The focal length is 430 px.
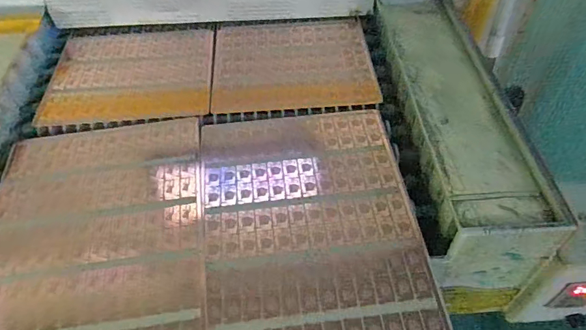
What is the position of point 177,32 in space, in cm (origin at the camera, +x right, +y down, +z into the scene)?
(-24.6, -28.0, 91.3)

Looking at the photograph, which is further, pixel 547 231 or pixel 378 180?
pixel 378 180

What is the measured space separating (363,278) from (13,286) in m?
0.45

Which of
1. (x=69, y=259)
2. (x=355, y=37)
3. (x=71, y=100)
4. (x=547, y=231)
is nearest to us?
(x=547, y=231)

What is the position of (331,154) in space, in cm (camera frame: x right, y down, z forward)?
(6.0, -1.6, 68.1)

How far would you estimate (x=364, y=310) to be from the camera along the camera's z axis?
52.5 cm

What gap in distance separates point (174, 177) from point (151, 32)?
0.42 metres

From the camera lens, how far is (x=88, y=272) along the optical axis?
56.4 cm

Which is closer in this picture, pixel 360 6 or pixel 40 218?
pixel 40 218

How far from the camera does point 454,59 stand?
770 millimetres

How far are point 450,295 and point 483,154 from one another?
0.22m

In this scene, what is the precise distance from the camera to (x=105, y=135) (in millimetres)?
722

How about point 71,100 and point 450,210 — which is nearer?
point 450,210

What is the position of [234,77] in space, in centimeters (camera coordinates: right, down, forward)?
(-11.0, -16.5, 81.0)

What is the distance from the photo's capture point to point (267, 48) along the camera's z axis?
2.853 feet

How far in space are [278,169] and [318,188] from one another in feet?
0.23

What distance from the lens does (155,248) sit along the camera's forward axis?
582 mm

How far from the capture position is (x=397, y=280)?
1.802ft

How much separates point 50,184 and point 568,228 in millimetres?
716

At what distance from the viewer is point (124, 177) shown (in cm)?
66.4

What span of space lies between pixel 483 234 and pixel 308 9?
591 mm

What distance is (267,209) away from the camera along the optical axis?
2.024 ft

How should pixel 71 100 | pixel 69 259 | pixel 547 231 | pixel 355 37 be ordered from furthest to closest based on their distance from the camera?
pixel 355 37 → pixel 71 100 → pixel 69 259 → pixel 547 231
